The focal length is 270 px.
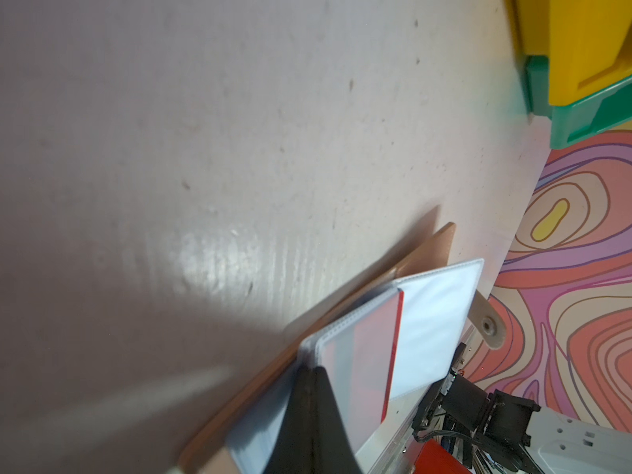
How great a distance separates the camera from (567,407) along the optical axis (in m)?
0.62

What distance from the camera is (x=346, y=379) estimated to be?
0.12 meters

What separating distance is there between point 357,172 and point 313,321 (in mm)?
54

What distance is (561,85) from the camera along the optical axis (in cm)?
14.2

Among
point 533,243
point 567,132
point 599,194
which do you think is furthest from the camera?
point 533,243

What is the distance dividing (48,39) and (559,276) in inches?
31.58

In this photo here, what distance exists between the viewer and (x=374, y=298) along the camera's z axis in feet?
0.39

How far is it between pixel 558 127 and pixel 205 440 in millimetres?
280

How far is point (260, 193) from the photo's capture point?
0.06 metres

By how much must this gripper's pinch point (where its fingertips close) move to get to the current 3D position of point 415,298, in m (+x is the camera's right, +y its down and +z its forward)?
(0.053, -0.021, 0.039)

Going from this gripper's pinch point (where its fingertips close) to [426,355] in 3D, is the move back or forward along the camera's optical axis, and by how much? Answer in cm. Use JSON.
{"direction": "forward", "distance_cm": 7.8}

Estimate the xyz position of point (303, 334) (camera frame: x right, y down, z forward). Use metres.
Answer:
(-0.005, 0.034, 0.098)

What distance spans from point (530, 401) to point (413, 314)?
404 mm

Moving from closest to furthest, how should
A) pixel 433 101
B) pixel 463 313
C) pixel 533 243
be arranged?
pixel 433 101 → pixel 463 313 → pixel 533 243

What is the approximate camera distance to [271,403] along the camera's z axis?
0.300ft

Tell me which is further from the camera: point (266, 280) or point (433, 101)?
point (433, 101)

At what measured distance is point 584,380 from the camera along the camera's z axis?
1.943 ft

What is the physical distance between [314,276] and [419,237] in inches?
3.50

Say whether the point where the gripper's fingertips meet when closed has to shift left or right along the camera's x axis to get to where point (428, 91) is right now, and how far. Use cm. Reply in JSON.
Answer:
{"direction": "right", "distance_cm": 4.6}

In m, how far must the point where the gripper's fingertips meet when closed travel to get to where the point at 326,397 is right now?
0.02

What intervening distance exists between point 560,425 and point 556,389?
37.8 centimetres

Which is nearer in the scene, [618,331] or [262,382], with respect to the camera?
[262,382]

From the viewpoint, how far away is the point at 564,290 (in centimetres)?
59.0

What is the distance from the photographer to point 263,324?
0.262 feet

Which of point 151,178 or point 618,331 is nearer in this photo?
point 151,178

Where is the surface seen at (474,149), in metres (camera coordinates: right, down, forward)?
(0.101, -0.052, 0.171)

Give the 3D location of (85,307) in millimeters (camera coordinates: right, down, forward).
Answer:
(-40, 11, 44)
